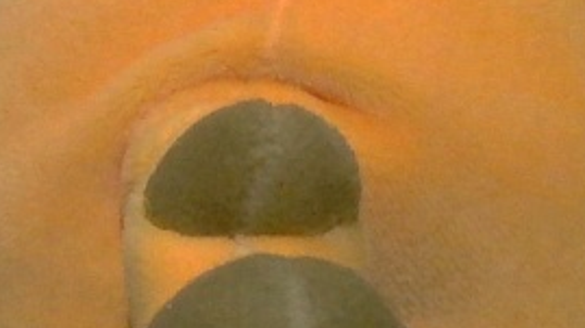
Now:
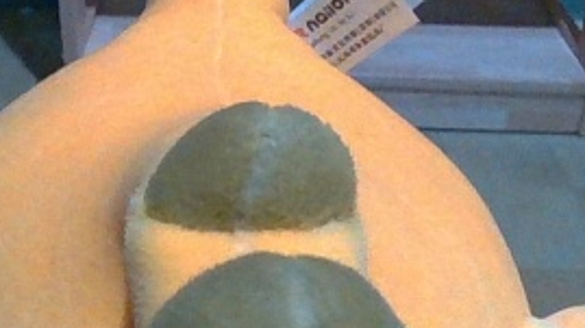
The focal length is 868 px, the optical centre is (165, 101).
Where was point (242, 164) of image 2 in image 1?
moved
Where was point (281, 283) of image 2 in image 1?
on the gripper
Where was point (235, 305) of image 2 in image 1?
on the gripper
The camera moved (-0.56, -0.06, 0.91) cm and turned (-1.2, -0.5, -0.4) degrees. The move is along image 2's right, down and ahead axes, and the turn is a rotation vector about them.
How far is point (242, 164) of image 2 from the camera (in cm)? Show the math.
Match in image 1: it moved, so can't triangulate
Depth ~ 7.7 cm
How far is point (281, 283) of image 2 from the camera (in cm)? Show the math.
Match in image 1: it moves with the camera, so can't triangulate
Depth ~ 6.8 cm
